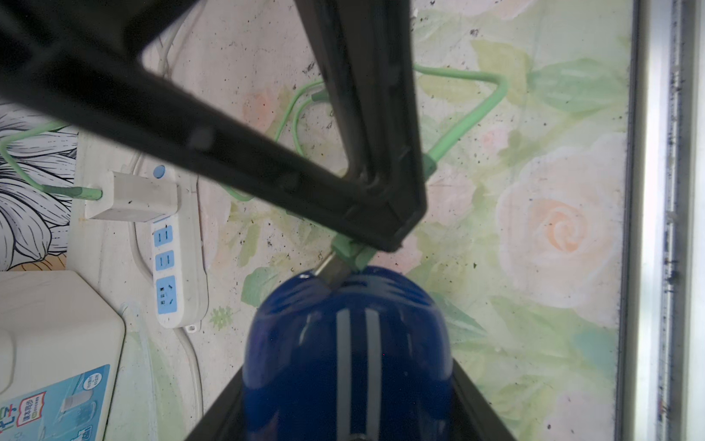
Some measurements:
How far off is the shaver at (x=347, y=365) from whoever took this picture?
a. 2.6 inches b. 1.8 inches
a
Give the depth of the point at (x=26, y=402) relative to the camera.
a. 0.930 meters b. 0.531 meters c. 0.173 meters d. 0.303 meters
d
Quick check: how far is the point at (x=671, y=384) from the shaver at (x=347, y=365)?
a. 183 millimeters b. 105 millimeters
a
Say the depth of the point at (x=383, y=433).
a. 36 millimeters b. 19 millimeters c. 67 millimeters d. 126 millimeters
c
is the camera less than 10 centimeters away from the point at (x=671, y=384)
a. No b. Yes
a
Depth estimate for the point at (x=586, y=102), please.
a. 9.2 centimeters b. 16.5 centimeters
b
